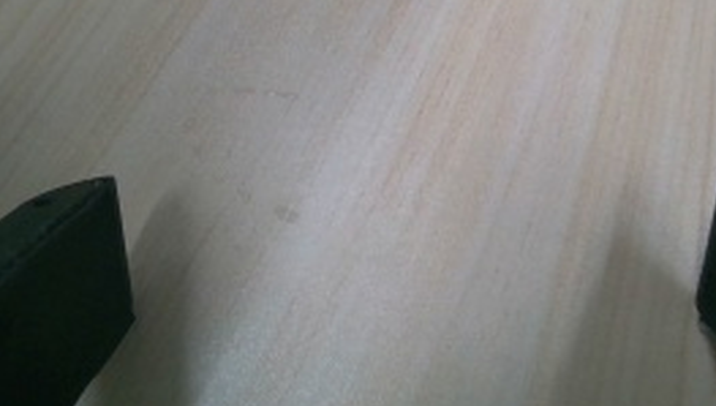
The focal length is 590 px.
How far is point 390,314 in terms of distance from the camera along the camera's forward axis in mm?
99

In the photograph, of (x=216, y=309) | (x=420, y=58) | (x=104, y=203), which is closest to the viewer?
(x=104, y=203)

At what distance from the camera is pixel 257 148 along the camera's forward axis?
0.110m

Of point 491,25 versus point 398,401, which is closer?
point 398,401

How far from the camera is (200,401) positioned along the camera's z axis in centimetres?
9.3

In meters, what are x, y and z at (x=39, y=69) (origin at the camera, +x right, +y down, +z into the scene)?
(-0.064, -0.027, 0.116)

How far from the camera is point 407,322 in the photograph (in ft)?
0.322

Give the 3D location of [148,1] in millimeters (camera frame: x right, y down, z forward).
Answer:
(-45, -43, 123)

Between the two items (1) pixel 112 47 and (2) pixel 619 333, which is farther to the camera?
(1) pixel 112 47

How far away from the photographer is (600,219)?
105mm

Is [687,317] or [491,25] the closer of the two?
[687,317]

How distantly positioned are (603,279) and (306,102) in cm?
6.2

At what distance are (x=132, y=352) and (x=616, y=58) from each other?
0.106 m

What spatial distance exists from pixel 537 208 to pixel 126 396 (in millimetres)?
75

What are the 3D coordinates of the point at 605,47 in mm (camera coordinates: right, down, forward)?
(51, -32, 120)

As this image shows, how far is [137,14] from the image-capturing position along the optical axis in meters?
0.122

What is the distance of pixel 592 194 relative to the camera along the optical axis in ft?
0.352

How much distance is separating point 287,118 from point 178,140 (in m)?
0.021

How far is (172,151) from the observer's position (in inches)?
4.31

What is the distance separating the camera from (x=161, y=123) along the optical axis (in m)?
0.112

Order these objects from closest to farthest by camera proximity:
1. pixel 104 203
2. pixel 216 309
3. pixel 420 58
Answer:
pixel 104 203, pixel 216 309, pixel 420 58
